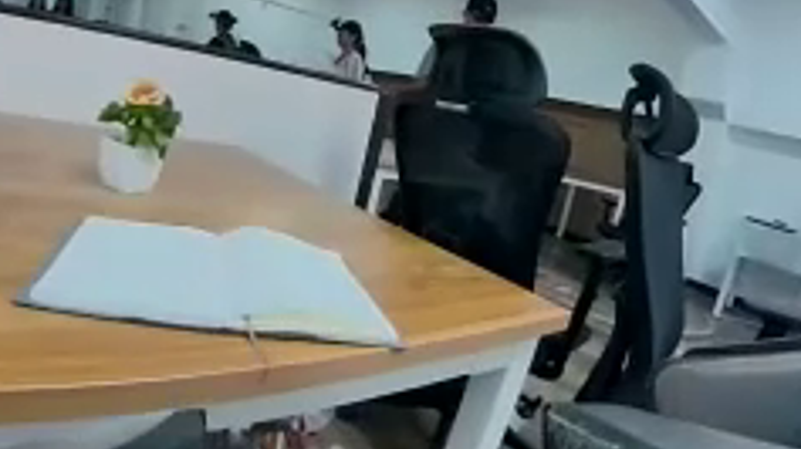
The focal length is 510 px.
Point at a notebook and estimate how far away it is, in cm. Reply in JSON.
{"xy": [214, 285], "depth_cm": 42.5}
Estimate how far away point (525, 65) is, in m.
1.061
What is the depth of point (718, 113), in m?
3.797
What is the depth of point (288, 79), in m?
1.426
